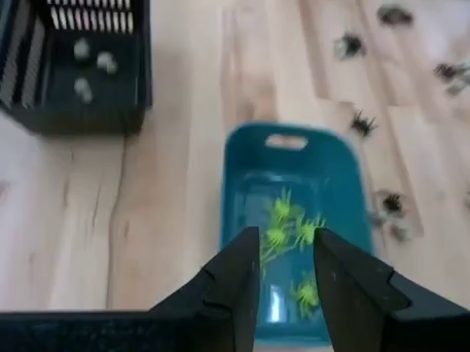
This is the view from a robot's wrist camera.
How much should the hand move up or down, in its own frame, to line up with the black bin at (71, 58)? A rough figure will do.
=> up 6cm
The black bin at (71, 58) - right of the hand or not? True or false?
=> false
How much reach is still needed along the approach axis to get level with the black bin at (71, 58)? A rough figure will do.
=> around 24cm
